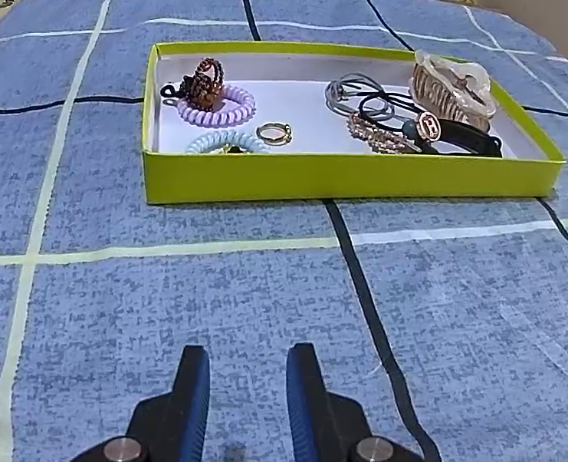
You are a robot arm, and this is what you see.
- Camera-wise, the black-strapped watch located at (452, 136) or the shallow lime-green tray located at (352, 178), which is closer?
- the shallow lime-green tray
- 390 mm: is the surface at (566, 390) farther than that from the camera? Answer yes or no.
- no
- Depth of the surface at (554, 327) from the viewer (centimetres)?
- 22 cm
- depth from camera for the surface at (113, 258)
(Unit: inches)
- 9 in
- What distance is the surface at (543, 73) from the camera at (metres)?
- 0.50 m
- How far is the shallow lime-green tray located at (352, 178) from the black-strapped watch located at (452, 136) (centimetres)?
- 12 cm
